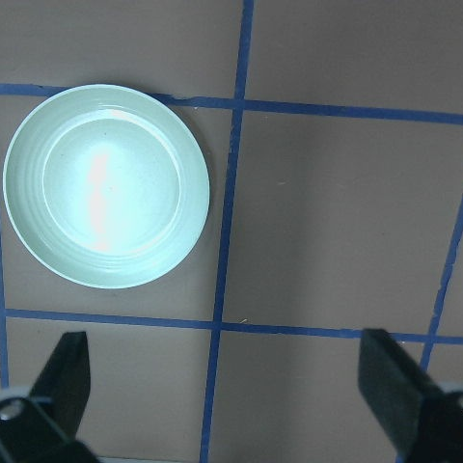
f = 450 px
From the fingertips, how far forward (along the gripper axis) is the plate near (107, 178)?
A. 893 mm
B. 167 mm
C. 511 mm
D. 292 mm
D
Should the hand be moved left or right to match up with the plate?
A. left
B. right
A
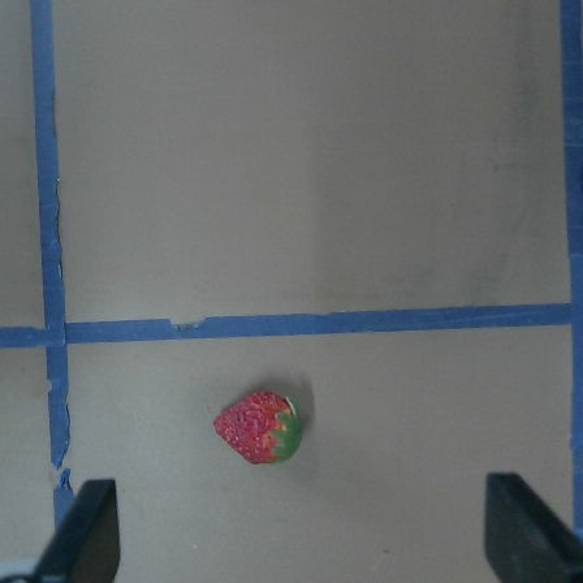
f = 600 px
From the fingertips, how far forward (along the gripper axis) is the blue tape near (557, 312)?
A. 568 mm
B. 119 mm
C. 338 mm
D. 201 mm
B
Should the hand be moved left or right to match up with the blue tape near (557, 312)?
A. left
B. right
B
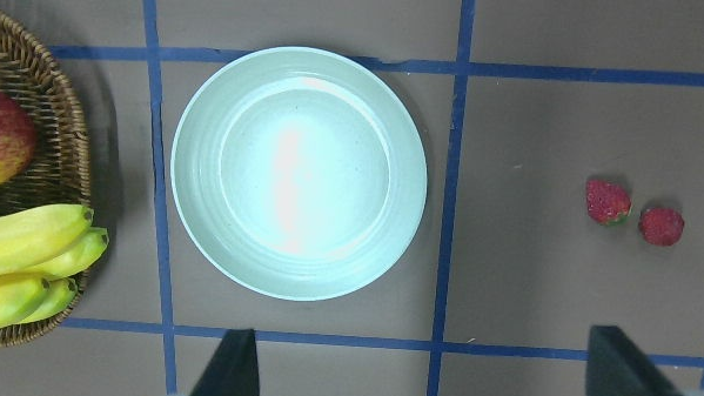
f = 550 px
From the fingertips, how far forward (along the gripper axis) is the pale mint-green plate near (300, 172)?
A. 975 mm
B. 280 mm
C. 150 mm
D. 522 mm
B
Should the hand be moved left or right to match up with the pale mint-green plate?
A. right
B. left
B
